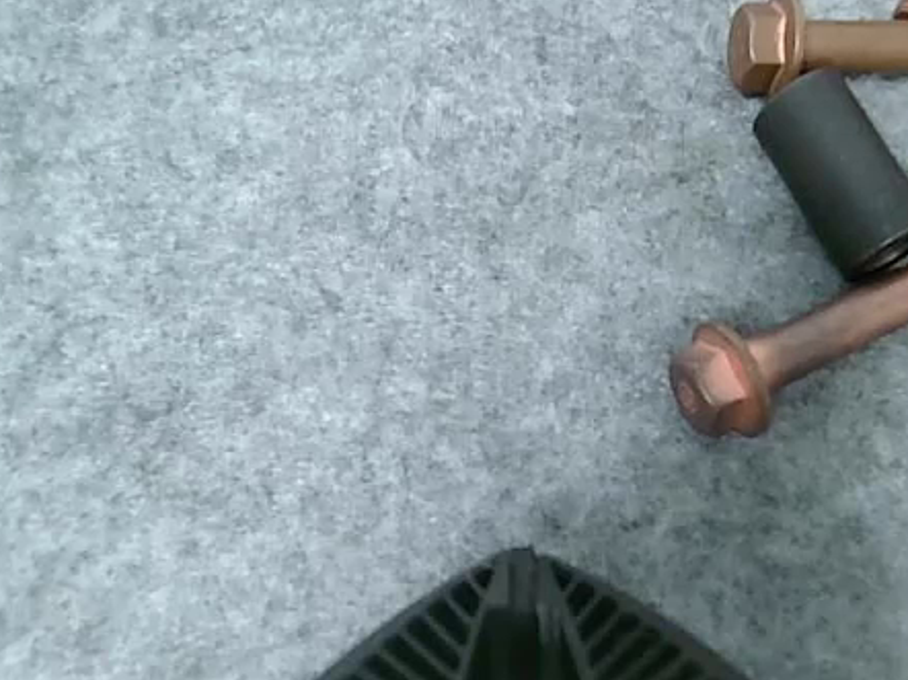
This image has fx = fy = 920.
- Distance from the bolt at x=863, y=309 to the sleeve at x=847, y=167? (in mm) A rough figure will do. Answer in JSON.
- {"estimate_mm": 25}
- How long is the sleeve at x=847, y=167? (in mm) A rough figure will do. Answer in JSON.
- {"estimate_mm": 36}
- distance from camera to the sleeve at x=847, y=167? (in mm) A rough figure will do. Answer in JSON.
- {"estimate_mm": 159}
